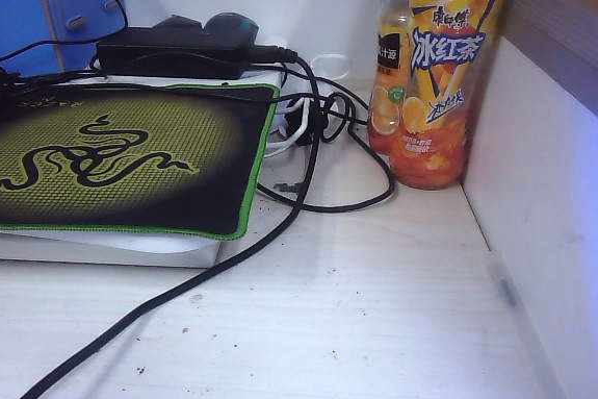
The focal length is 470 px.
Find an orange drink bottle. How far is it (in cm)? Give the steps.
Pixel: (435, 93)
Edges: (406, 87), (481, 97)
Apparent size = √((481 - 406)² + (97 - 87)²) = 76 px
True size ≈ 6.4 cm
Distance from the camera = focal length × true size / apparent size = 470 × 6.4 / 76 = 39.6 cm
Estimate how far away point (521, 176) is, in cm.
31.8
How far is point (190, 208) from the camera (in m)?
0.30
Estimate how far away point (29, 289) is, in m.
0.33
